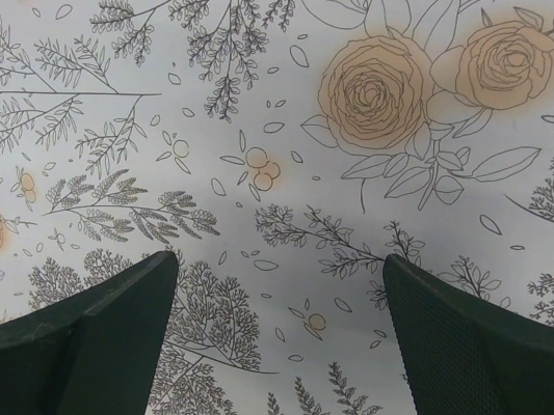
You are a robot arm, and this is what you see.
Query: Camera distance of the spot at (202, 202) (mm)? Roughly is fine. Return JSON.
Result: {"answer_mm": 179}
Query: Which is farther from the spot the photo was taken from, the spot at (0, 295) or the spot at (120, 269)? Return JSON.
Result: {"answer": "spot at (0, 295)"}
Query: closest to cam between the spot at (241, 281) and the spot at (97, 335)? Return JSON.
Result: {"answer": "spot at (97, 335)"}
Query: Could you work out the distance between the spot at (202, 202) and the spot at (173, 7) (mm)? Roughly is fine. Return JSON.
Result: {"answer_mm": 81}
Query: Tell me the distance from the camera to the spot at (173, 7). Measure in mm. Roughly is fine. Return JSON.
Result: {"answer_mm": 167}
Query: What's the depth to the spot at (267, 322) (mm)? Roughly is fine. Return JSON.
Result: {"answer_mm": 178}
